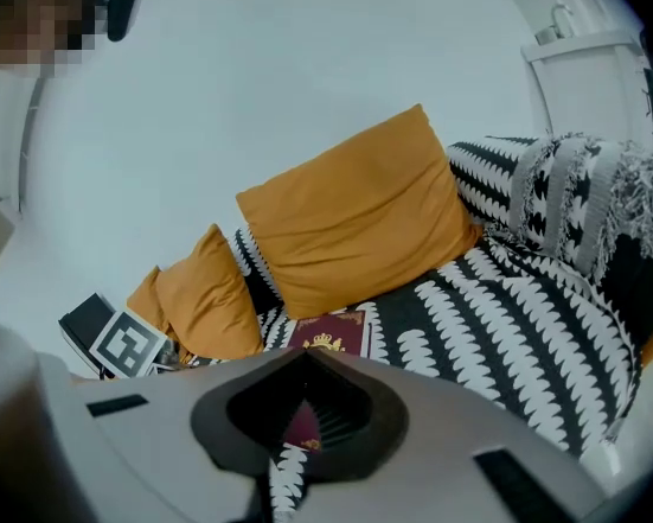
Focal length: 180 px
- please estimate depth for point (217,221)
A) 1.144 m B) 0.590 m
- B)
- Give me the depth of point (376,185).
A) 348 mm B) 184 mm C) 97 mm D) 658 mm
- A)
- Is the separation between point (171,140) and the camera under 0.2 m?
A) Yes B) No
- B)
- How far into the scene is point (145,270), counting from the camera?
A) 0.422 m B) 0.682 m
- B)
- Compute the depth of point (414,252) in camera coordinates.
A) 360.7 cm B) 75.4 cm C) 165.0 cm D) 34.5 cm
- D)
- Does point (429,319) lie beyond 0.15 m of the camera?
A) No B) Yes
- B)
